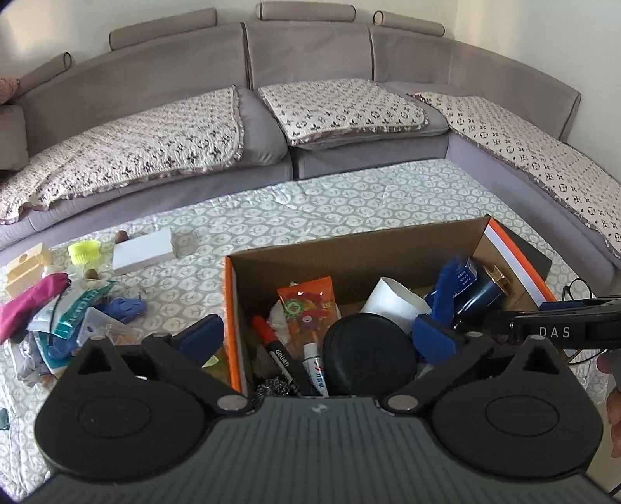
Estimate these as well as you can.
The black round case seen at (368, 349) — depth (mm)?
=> 208 millimeters
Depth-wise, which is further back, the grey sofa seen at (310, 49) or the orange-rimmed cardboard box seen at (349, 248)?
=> the grey sofa
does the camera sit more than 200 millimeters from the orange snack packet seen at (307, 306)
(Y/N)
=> Y
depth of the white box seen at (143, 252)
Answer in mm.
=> 362 millimeters
